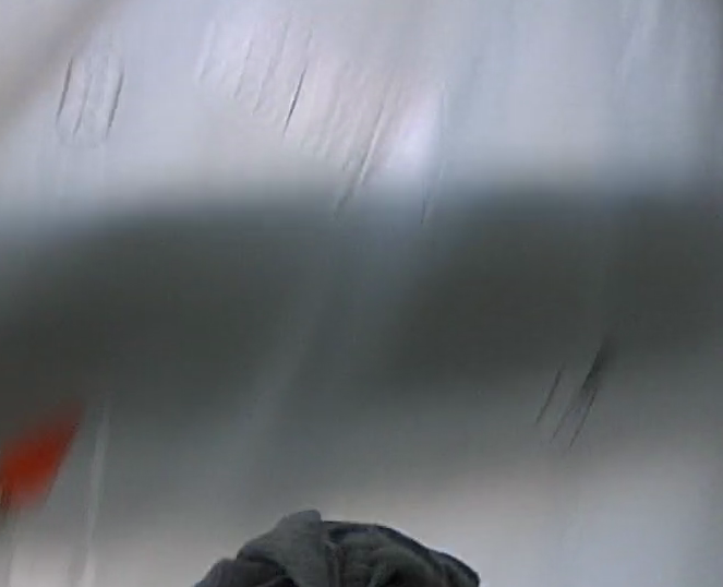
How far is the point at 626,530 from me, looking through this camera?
approximately 18.3 inches

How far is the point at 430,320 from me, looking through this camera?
approximately 17.3 inches

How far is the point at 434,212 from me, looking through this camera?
approximately 17.5 inches

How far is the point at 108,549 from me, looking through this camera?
approximately 15.4 inches

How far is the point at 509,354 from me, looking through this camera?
approximately 17.7 inches

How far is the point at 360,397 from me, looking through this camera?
approximately 16.9 inches

